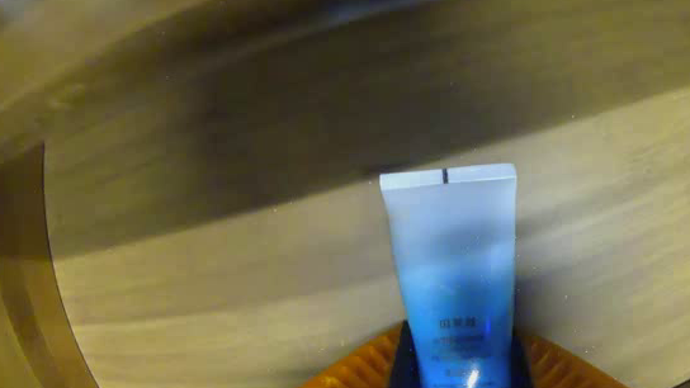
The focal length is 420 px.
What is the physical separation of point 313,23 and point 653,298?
7.88 inches

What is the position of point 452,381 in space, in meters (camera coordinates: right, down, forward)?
(0.030, 0.070, 0.118)

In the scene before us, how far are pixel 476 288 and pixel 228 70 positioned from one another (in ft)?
0.485

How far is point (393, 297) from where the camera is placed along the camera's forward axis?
0.506ft

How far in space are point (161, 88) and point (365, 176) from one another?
0.384 ft

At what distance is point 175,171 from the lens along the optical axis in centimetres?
18.1

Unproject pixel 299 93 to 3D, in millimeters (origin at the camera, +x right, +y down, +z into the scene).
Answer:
(-20, -48, 170)

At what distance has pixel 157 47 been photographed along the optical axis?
0.192 metres

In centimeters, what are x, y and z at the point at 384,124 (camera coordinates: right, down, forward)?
(1.5, -3.1, 16.1)

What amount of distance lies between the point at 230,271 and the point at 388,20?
5.49 inches

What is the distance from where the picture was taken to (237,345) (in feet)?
0.549

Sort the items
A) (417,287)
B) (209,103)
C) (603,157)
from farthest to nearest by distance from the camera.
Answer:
(209,103)
(603,157)
(417,287)

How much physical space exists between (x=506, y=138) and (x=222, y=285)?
0.449 ft

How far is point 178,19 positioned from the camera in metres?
0.192

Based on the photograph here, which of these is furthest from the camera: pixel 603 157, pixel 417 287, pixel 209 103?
pixel 209 103

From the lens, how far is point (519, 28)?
15.2 cm

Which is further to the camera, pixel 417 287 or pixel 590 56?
pixel 590 56

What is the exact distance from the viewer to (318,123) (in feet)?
0.548

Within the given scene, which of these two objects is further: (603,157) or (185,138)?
(185,138)

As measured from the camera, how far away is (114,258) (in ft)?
0.613

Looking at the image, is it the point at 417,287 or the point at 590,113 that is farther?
the point at 590,113

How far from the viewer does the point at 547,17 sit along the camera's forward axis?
150 millimetres
